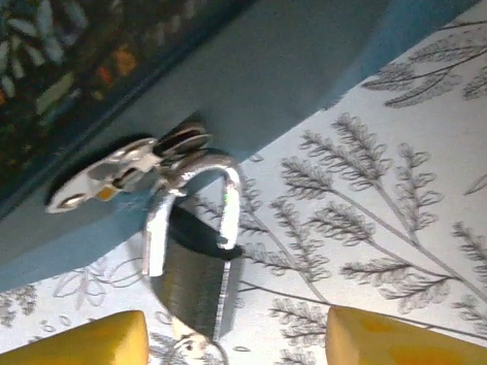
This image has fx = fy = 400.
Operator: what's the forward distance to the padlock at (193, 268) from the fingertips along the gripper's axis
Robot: 2.3 cm
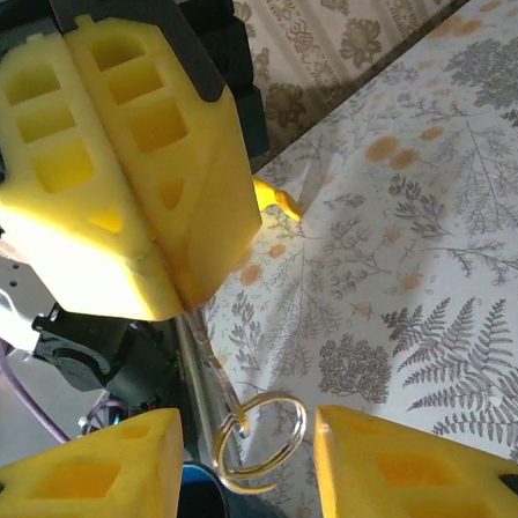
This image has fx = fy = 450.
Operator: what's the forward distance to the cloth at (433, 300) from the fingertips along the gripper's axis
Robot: 23.1 cm
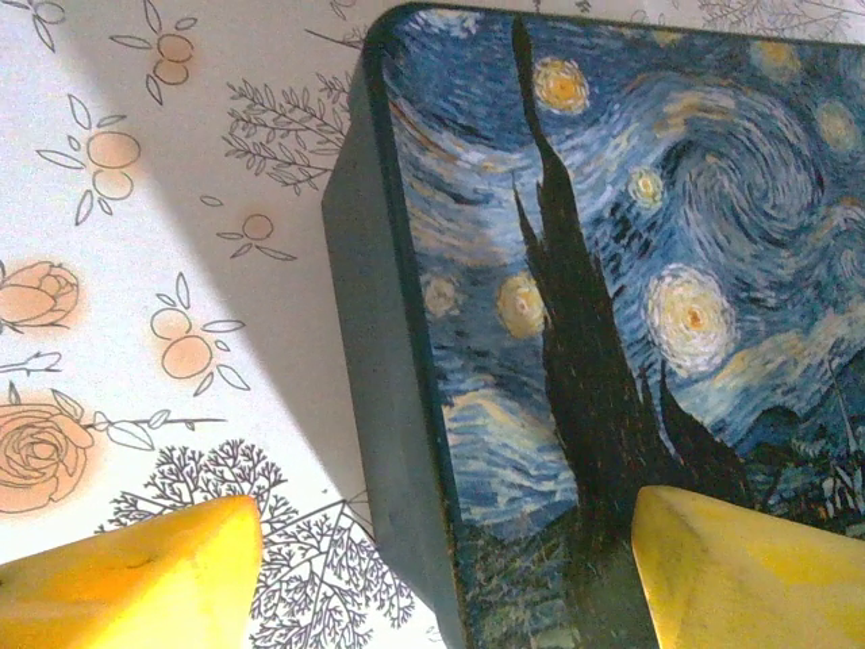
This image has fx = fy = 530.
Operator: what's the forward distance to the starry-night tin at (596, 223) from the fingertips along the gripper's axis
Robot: 3.8 cm
